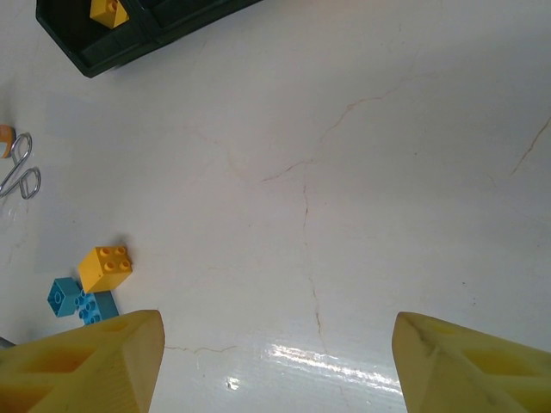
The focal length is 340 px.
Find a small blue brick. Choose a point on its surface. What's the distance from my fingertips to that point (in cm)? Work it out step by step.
Where the fingertips would meet: at (278, 327), depth ~ 9.4 cm
Small blue brick: at (64, 292), depth ~ 37.4 cm
Forward = object depth - fingertip depth = 37.4 - 9.4 = 28.0 cm
Right of the fingertips ~ -23.6 cm
Down from the fingertips ~ 6.3 cm
Straight-line distance = sqrt(forward**2 + right**2 + down**2) = sqrt(28.0**2 + (-23.6)**2 + 6.3**2) = 37.2 cm
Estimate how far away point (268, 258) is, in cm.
25.5
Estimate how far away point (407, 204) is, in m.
0.202
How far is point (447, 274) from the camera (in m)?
0.188
